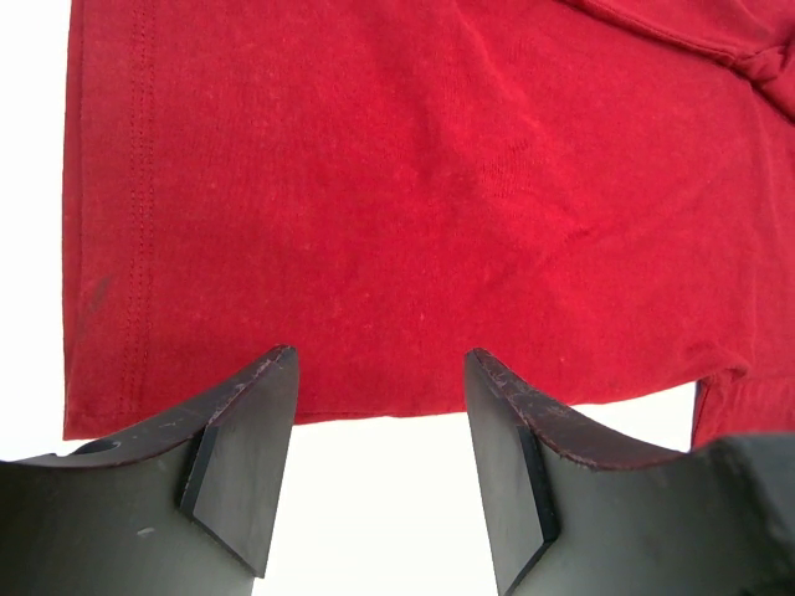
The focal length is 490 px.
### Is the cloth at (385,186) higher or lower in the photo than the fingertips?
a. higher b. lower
a

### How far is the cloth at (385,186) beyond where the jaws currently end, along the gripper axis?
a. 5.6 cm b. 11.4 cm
b

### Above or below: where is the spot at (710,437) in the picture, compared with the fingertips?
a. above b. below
b

